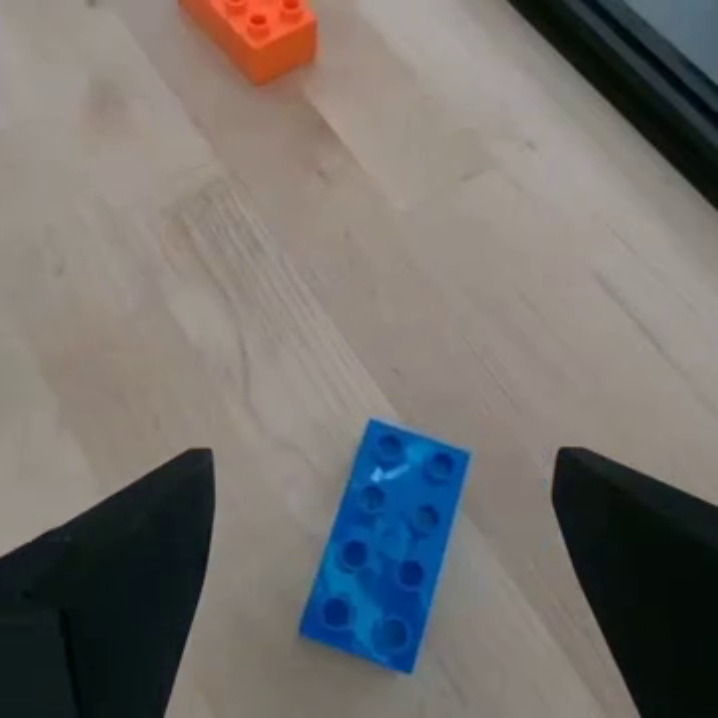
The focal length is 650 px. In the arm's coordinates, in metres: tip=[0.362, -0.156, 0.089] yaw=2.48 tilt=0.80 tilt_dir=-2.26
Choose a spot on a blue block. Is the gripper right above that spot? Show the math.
Blue block: pixel (383, 539)
Spot straight below the gripper: (354, 547)
Error right in the picture ≈ 0.008 m
Error up in the picture ≈ 0.003 m
Picture right, in the arm's axes = (cos(yaw), sin(yaw)) = (cos(2.48), sin(2.48)) = (-0.789, 0.614)
Picture up, in the arm's axes = (-sin(yaw), cos(yaw)) = (-0.614, -0.789)
Move = error right × picture right + error up × picture up = 0.008 × (-0.789, 0.614) + 0.003 × (-0.614, -0.789) = (-0.008, 0.003) m
Goal = tip + move = (0.362, -0.156) + (-0.008, 0.003) = (0.354, -0.153) m
Length of the move = √((-0.008)² + 0.003²) = 0.009 m
Lined up (within 0.02 m)? 0.009 < 0.02, so yes
